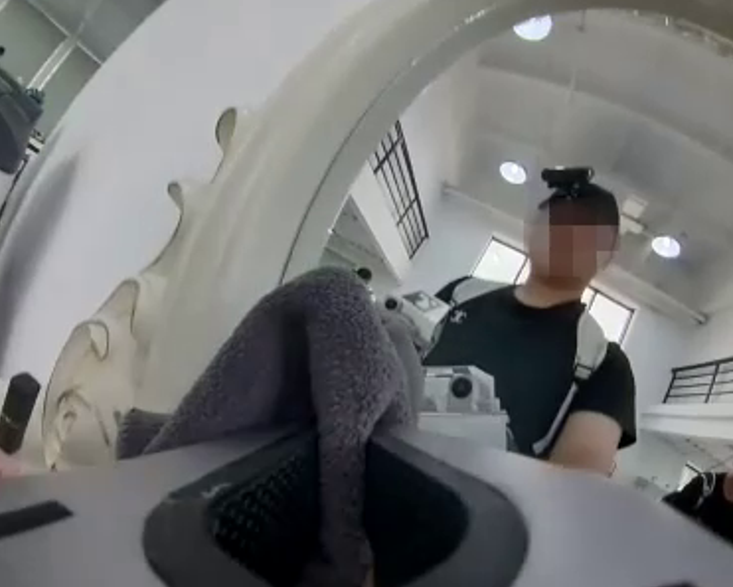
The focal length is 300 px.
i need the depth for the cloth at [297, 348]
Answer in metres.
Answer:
0.100 m
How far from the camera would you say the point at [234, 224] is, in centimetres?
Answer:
13.3 cm
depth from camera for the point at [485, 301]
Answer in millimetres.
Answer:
630 mm
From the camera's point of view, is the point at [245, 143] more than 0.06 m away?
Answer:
Yep
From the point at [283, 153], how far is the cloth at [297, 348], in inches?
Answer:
4.0 in
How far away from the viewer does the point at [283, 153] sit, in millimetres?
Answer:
139 mm
